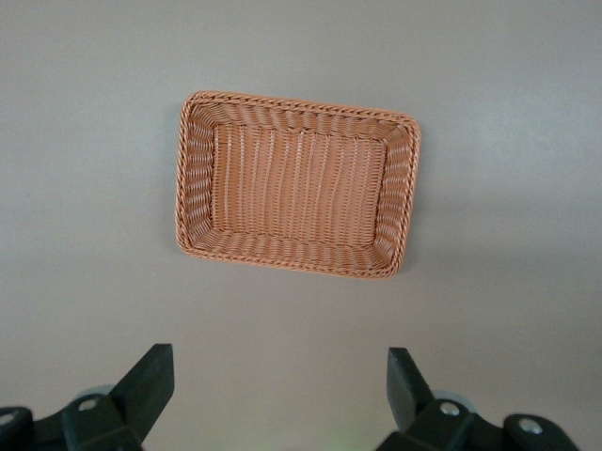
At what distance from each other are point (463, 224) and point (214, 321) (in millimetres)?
451

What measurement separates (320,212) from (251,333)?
0.798 ft

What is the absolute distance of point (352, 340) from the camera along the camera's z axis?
633 millimetres

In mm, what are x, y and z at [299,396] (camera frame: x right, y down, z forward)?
(-8, 300, 653)

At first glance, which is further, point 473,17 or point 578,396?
point 578,396

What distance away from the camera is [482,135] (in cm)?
56.9

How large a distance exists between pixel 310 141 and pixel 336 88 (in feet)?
0.29

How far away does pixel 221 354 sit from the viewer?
645 millimetres

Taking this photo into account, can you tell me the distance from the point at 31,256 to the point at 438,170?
704mm

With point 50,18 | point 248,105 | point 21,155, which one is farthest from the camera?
point 21,155

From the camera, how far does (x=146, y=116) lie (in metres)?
0.58

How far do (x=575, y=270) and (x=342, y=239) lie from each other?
389 millimetres

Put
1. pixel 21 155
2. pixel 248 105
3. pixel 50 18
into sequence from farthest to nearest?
pixel 21 155 → pixel 50 18 → pixel 248 105

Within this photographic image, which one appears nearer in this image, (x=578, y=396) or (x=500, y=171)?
(x=500, y=171)

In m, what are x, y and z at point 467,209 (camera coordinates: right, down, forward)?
(0.265, -0.032, 0.589)

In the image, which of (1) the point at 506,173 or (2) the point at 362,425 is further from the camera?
(2) the point at 362,425

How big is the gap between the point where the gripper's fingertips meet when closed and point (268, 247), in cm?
42.1

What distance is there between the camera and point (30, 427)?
102 millimetres

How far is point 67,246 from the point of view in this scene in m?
0.62

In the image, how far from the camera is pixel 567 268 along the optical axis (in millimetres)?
599

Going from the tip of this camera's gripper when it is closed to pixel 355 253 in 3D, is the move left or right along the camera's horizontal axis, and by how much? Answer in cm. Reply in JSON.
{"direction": "right", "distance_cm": 9.3}

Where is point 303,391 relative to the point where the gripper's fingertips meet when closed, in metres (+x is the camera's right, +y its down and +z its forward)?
(0.009, 0.228, 0.487)

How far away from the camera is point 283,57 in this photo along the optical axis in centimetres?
55.9

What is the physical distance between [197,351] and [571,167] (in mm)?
694

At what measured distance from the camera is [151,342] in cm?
64.7

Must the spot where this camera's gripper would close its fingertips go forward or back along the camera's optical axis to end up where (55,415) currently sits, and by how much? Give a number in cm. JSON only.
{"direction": "back", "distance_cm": 5.7}

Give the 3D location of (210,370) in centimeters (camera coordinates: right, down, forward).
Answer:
(-16.8, 25.3, 65.1)
